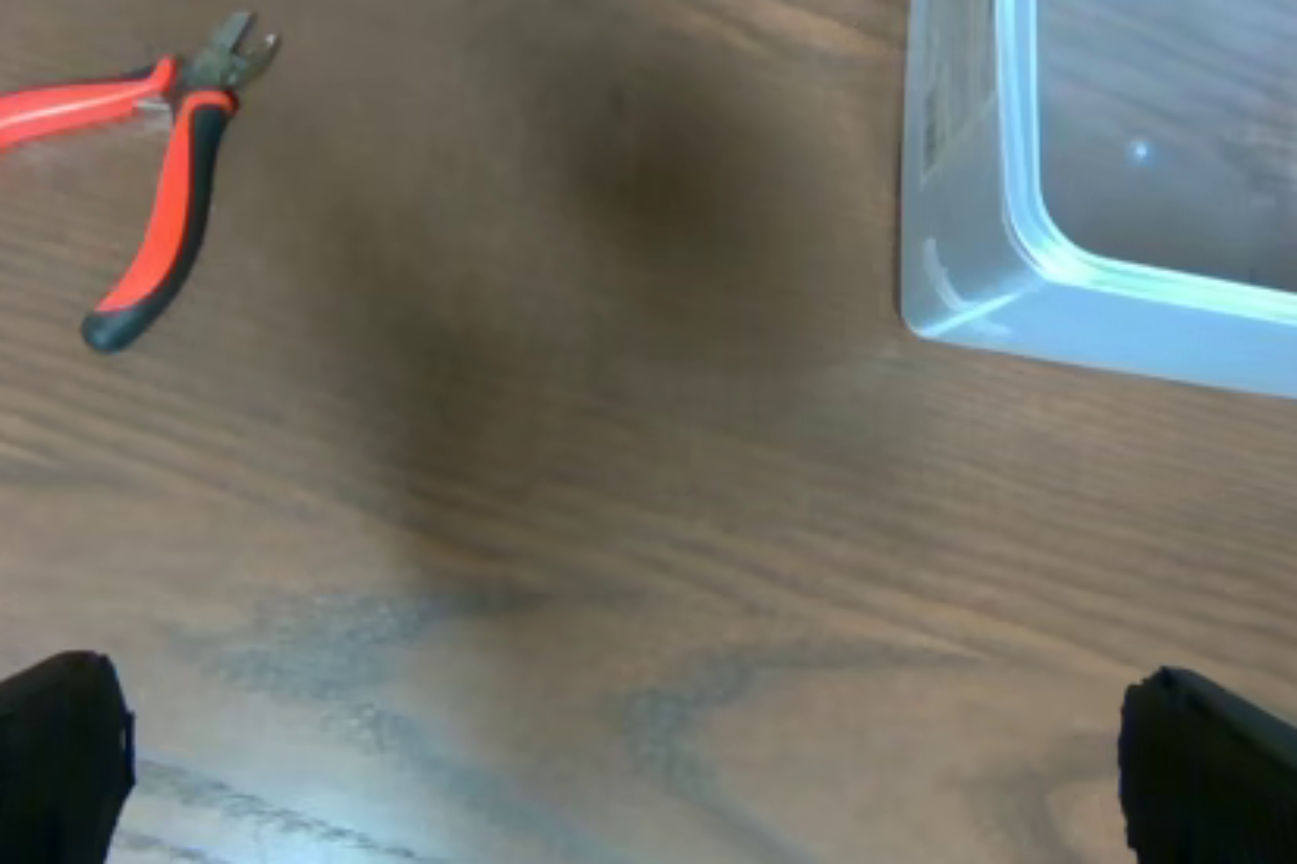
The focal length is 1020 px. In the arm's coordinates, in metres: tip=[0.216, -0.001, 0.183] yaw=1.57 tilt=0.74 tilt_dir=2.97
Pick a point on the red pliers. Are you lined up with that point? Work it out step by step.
Red pliers: pixel (193, 86)
Where the gripper would land, going straight down: (514, 665)
Error right in the picture ≈ -0.102 m
Error up in the picture ≈ 0.166 m
Picture right, in the arm's axes = (cos(yaw), sin(yaw)) = (cos(1.57), sin(1.57)) = (0.001, 1.000)
Picture up, in the arm's axes = (-sin(yaw), cos(yaw)) = (-1.000, 0.001)
Move = error right × picture right + error up × picture up = -0.102 × (0.001, 1.000) + 0.166 × (-1.000, 0.001) = (-0.166, -0.102) m
New position = tip + move = (0.216, -0.001) + (-0.166, -0.102) = (0.050, -0.103) m
Distance to move = √((-0.166)² + (-0.102)²) = 0.195 m
Lined up (within 0.02 m)? 0.195 ≥ 0.02, so no
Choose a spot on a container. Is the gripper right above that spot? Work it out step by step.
Container: pixel (1267, 149)
Where the gripper would land, going straight down: (514, 665)
Error right in the picture ≈ 0.260 m
Error up in the picture ≈ 0.175 m
Picture right, in the arm's axes = (cos(yaw), sin(yaw)) = (cos(1.57), sin(1.57)) = (0.001, 1.000)
Picture up, in the arm's axes = (-sin(yaw), cos(yaw)) = (-1.000, 0.001)
Move = error right × picture right + error up × picture up = 0.260 × (0.001, 1.000) + 0.175 × (-1.000, 0.001) = (-0.175, 0.260) m
New position = tip + move = (0.216, -0.001) + (-0.175, 0.260) = (0.041, 0.259) m
Distance to move = √((-0.175)² + 0.260²) = 0.313 m
Lined up (within 0.02 m)? 0.313 ≥ 0.02, so no
